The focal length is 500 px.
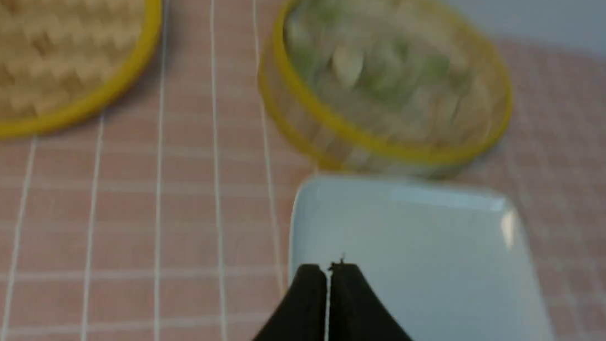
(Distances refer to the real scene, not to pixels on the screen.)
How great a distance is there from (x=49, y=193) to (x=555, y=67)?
2.243 feet

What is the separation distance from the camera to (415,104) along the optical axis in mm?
547

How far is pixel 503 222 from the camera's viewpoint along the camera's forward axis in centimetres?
51.7

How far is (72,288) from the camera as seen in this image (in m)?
0.361

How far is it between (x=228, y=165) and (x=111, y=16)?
0.539 feet

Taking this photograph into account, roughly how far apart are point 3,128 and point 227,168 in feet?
0.570

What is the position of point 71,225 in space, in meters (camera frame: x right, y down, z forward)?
(-0.174, 0.041, 0.385)

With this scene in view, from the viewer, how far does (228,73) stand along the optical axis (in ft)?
1.714

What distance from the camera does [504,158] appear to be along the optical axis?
592mm

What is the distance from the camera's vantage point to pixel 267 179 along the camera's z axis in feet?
1.521

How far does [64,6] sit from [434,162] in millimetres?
352

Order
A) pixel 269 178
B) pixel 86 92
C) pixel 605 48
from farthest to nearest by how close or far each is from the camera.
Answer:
pixel 605 48 → pixel 269 178 → pixel 86 92

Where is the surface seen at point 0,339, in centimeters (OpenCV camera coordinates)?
(-19.6, 10.9, 33.1)

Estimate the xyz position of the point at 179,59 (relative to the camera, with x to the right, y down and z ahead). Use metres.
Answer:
(-0.124, -0.112, 0.511)

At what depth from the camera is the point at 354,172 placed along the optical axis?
478 millimetres

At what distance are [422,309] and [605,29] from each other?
1.723 ft

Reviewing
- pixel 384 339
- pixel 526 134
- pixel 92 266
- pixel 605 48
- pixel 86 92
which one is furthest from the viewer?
pixel 605 48

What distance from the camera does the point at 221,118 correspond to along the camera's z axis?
1.596 feet

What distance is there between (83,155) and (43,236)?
0.076 meters

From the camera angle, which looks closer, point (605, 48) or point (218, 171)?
point (218, 171)

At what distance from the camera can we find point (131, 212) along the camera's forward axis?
1.330ft

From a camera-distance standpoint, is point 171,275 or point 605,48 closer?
point 171,275
